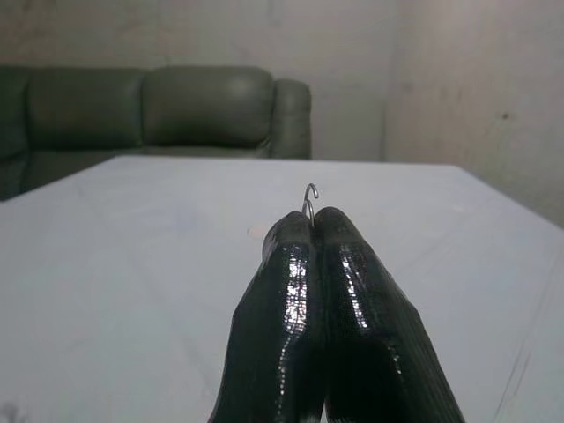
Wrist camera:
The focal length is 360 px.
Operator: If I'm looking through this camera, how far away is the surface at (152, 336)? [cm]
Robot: Somewhere near 23.8 centimetres.
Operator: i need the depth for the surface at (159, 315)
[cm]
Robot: 25.9 centimetres, roughly.
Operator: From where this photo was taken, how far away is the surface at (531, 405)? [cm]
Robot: About 19.4 centimetres.
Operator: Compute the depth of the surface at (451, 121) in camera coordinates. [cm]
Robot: Estimated at 95.1 centimetres.
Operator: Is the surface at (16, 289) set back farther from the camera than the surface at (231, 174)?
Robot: No.
